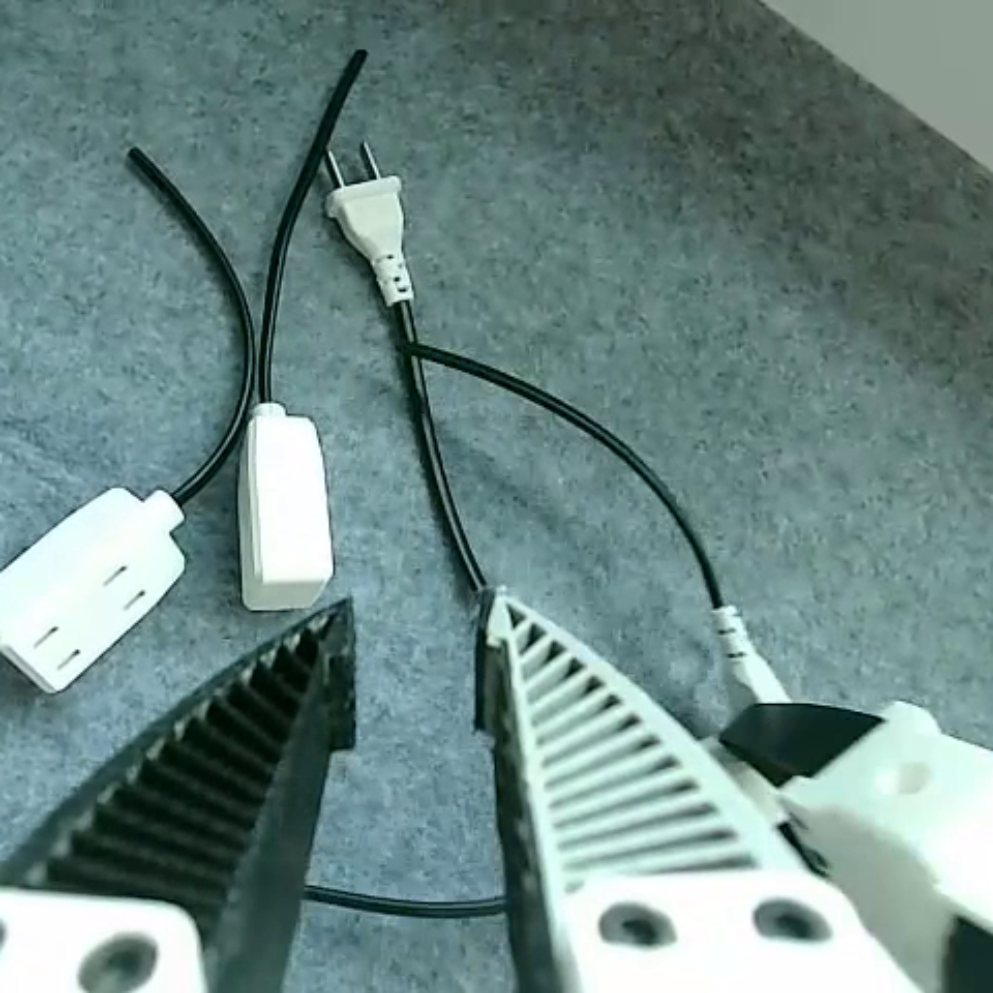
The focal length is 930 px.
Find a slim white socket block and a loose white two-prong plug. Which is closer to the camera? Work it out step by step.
Slim white socket block: pixel (282, 507), depth ≈ 24.6 cm
Loose white two-prong plug: pixel (365, 205), depth ≈ 29.0 cm
Compare the depths: 24.6 < 29.0
Answer: slim white socket block
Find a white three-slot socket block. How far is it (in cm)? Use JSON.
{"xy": [69, 598], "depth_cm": 23.1}
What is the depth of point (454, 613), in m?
0.285
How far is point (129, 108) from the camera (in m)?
0.287
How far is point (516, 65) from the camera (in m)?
0.328
